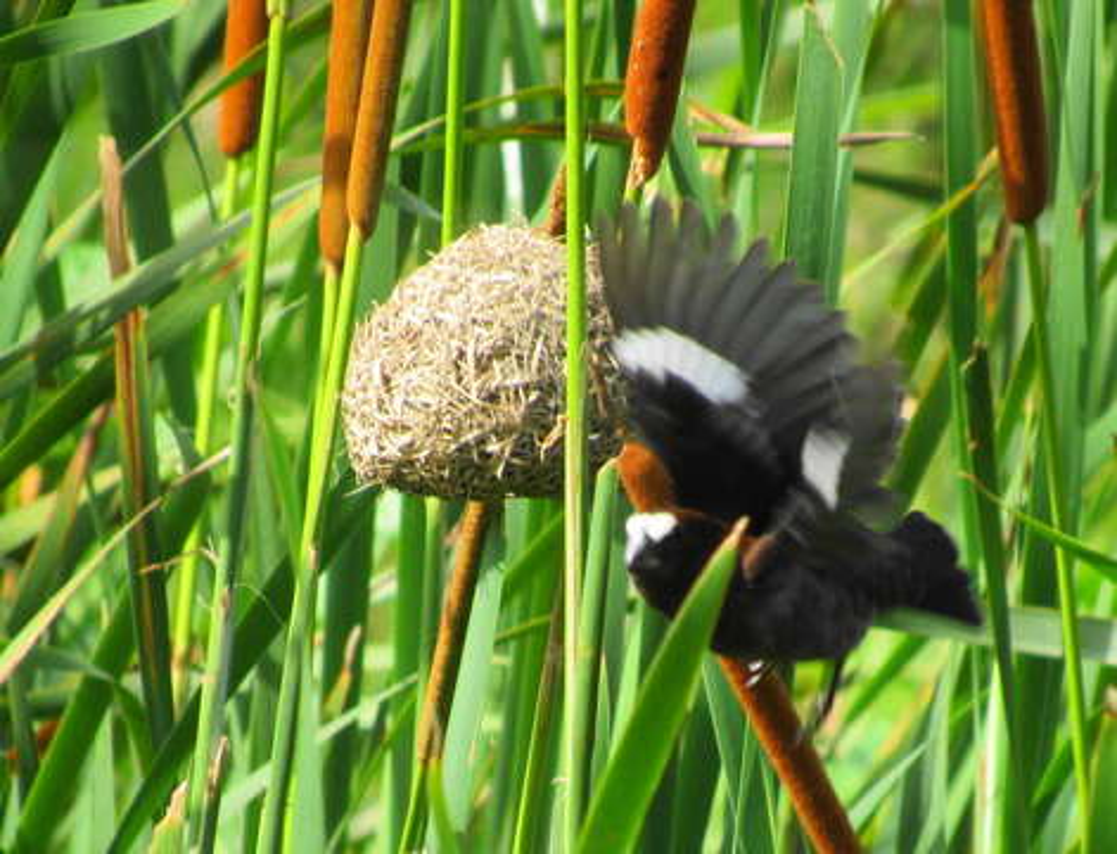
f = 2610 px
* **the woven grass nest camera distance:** 120 cm
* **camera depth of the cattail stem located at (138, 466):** 126 cm
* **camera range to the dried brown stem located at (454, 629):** 118 cm
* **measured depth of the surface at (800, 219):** 126 cm
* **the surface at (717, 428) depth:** 123 cm
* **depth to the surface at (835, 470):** 119 cm
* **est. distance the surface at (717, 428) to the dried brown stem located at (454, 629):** 16 cm
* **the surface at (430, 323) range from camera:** 122 cm
